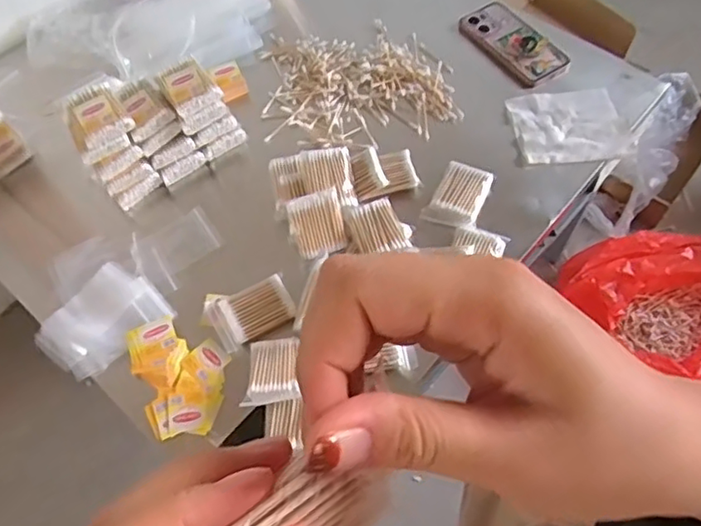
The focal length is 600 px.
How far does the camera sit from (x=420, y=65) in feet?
2.721

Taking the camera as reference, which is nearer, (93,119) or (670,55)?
(93,119)

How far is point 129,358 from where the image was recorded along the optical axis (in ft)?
2.121

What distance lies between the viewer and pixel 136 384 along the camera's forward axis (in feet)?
2.124

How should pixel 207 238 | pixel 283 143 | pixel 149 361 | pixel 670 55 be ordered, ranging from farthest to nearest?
pixel 670 55
pixel 283 143
pixel 207 238
pixel 149 361

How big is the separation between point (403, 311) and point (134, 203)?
642mm

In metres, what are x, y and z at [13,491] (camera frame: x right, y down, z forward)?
(-0.628, 0.426, 1.126)

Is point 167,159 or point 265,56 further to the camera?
point 265,56

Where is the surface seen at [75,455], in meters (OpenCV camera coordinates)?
(-0.531, 0.373, 1.168)

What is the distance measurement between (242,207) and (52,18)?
395mm

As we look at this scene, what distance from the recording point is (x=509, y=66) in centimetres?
82.9

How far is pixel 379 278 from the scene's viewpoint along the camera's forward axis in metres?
0.167

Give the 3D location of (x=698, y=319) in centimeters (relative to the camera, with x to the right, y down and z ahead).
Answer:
(61.8, 9.9, 107.5)

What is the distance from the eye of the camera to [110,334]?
0.662 metres

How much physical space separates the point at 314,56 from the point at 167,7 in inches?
8.19

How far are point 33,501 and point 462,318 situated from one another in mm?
1228

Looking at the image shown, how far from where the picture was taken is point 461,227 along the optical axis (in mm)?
707

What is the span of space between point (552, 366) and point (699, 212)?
1281mm

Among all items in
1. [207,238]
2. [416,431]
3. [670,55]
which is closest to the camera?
[416,431]

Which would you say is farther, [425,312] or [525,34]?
[525,34]

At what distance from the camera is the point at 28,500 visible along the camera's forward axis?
113.0 cm

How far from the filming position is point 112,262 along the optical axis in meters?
0.708

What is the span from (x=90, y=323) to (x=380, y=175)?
1.209 feet
